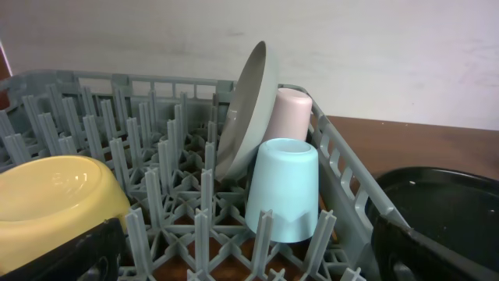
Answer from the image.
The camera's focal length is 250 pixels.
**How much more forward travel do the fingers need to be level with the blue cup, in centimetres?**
11.9 centimeters

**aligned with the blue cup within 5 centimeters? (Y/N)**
N

